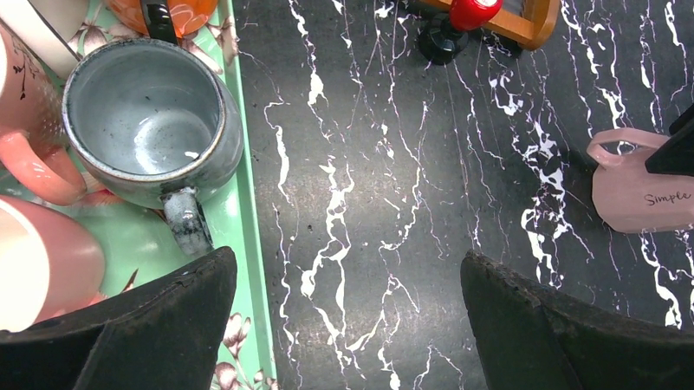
Counting pixel columns from the left edge, does the grey mug come before the middle column?
Yes.

Compared with panning right, does panning the camera left carry less or more chance of the green tray located at (129, 229) blocking the middle of the view?
More.

If this image were displayed normally, would the part of the green tray located at (129, 229) show up on the right or left half?
Left.

